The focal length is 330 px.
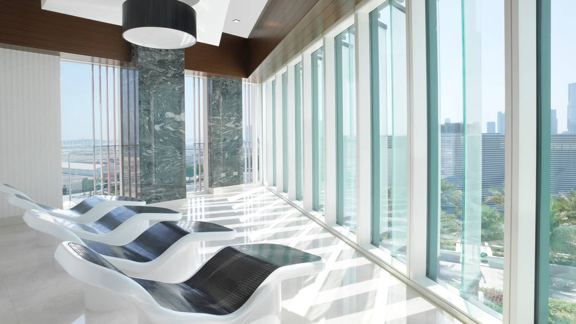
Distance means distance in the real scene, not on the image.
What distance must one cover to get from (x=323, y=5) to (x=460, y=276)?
10.9 ft

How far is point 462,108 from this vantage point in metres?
2.82

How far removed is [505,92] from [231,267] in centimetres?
220

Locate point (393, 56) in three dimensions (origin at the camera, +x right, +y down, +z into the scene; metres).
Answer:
(1.19, -1.19, 3.70)

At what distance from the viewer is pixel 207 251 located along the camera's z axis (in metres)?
4.00

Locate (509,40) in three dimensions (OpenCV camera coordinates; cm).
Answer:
(141, -77, 208)

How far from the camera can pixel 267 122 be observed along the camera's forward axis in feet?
30.4

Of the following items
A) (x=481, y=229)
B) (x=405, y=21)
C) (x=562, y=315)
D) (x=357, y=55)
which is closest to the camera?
(x=562, y=315)

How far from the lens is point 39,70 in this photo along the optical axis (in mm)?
5729

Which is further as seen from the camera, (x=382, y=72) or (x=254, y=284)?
(x=382, y=72)

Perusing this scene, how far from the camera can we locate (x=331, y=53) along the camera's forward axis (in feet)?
17.0

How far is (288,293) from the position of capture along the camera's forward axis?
2.95 m

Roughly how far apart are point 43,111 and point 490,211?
6.85 metres

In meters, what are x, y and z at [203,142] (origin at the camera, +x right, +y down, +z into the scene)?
(-2.28, -0.53, 8.77)

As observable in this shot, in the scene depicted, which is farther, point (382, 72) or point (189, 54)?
point (189, 54)

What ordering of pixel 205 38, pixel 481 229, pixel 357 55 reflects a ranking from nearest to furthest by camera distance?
pixel 481 229 < pixel 357 55 < pixel 205 38

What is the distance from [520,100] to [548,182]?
1.88 ft

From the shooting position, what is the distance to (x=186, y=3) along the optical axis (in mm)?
3910

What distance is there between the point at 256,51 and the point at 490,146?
611 centimetres

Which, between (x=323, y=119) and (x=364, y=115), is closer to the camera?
(x=364, y=115)

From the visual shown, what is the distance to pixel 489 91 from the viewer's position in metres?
2.54

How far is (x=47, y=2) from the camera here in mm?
5057

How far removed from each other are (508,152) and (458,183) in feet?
2.65
